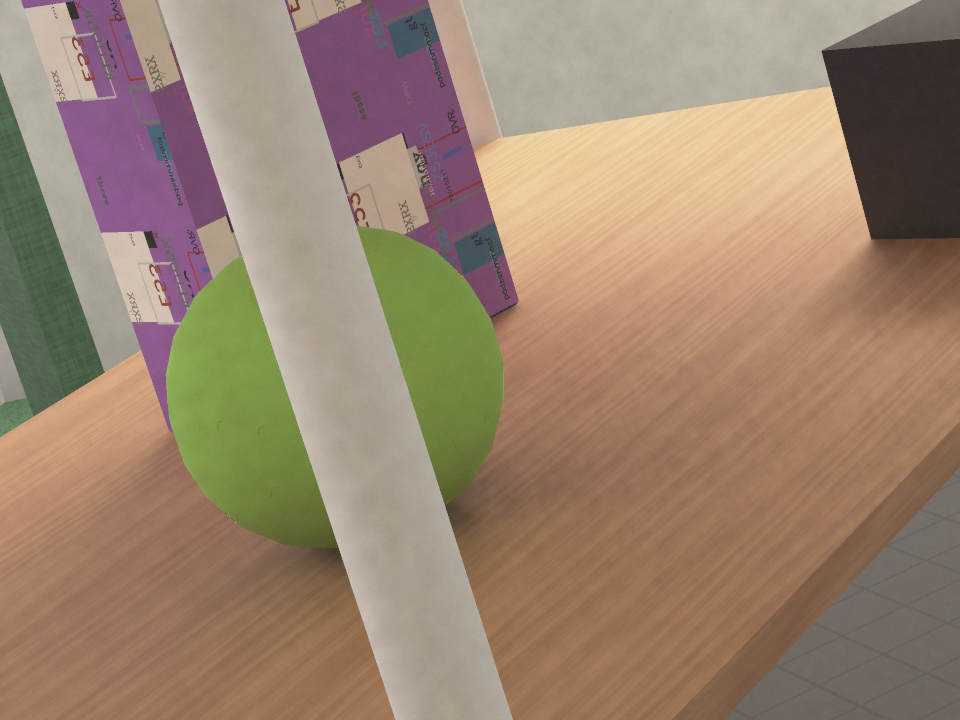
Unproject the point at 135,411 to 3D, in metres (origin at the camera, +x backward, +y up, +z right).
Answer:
(-0.693, -0.013, -0.087)

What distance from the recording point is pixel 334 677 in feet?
1.574

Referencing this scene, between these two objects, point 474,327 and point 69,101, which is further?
point 69,101

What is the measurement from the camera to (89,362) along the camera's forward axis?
341.7cm

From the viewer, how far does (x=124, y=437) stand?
672 mm

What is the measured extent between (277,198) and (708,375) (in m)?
0.245

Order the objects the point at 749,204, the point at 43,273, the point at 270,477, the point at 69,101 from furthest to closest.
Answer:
the point at 43,273 → the point at 749,204 → the point at 69,101 → the point at 270,477

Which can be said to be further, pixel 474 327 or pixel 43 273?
pixel 43 273

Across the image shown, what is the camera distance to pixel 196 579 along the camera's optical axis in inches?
21.76

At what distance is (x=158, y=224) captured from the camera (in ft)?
2.064

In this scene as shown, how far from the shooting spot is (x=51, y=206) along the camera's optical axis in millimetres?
4435

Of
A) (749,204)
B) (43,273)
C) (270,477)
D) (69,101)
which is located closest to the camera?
(270,477)

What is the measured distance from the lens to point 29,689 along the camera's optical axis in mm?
520

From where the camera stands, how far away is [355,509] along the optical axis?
14.22 inches

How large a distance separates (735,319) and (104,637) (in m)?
0.165

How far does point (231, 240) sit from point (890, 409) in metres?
0.171

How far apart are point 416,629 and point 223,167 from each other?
6.7 centimetres

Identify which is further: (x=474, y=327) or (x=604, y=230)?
(x=604, y=230)

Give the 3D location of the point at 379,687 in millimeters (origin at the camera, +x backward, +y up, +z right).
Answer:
(-469, -56, -17)

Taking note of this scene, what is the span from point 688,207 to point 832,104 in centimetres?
8.7

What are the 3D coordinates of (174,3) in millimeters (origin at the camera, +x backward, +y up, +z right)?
(-344, 45, -38)

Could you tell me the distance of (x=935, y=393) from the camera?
52.9cm

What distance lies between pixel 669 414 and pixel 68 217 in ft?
12.919
